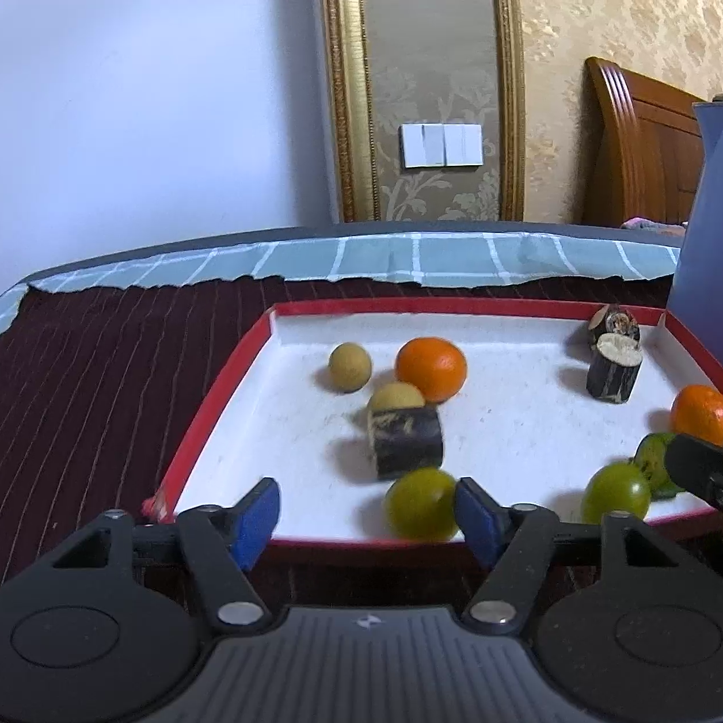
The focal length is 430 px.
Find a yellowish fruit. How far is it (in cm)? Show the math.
Location: (347, 365)
Endpoints: (350, 342), (350, 391)
Apparent size = 391 - 342 = 49 px
Real size ~ 3.1 cm
Depth = focal length * real size / apparent size = 430 * 3.1 / 49 = 27.2 cm
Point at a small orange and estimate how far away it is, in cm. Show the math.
Location: (430, 365)
Endpoints: (403, 345), (460, 388)
Apparent size = sqrt((460 - 403)**2 + (388 - 345)**2) = 71 px
Real size ~ 4.2 cm
Depth = focal length * real size / apparent size = 430 * 4.2 / 71 = 25.4 cm
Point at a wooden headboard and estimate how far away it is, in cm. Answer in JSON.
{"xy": [651, 154], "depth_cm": 80.0}
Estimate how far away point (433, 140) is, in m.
0.748
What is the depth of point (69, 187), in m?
0.697
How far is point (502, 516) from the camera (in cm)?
10.4
